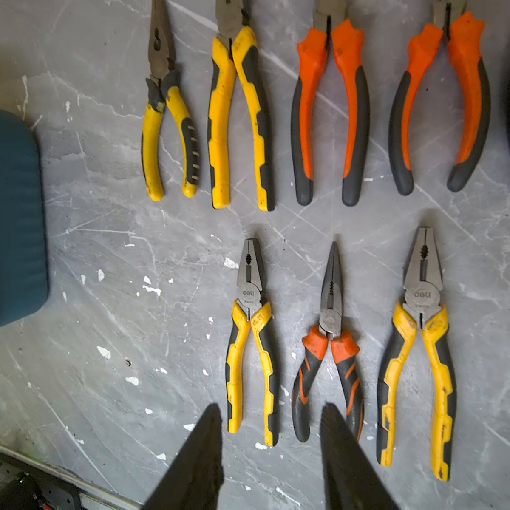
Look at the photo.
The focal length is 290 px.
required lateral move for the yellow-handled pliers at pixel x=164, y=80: left
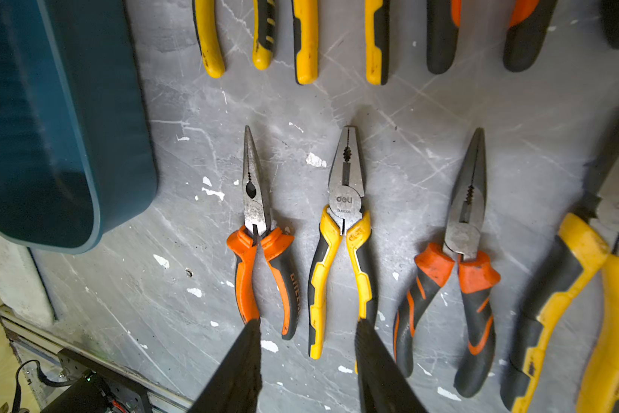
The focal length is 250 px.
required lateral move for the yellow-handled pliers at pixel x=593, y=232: right
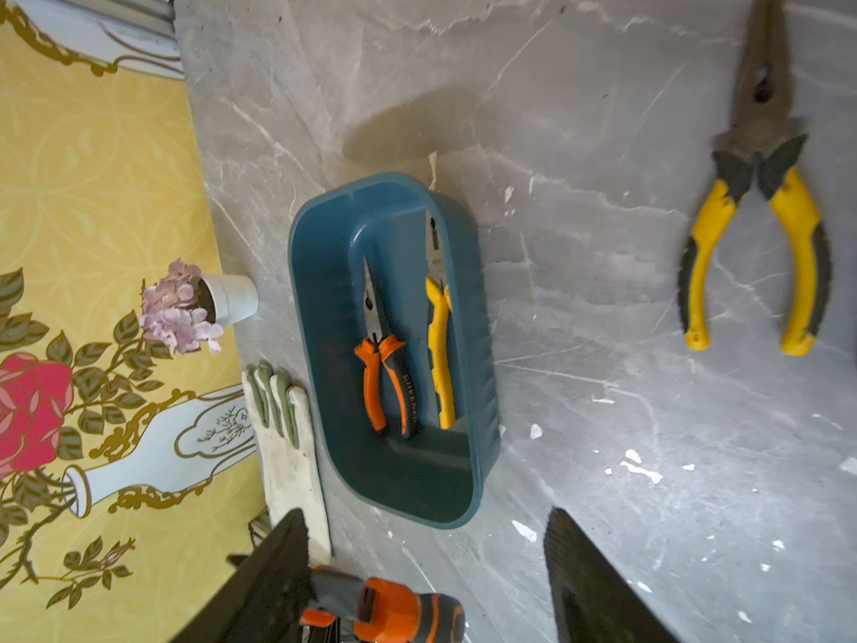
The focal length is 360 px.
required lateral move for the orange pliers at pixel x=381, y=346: left
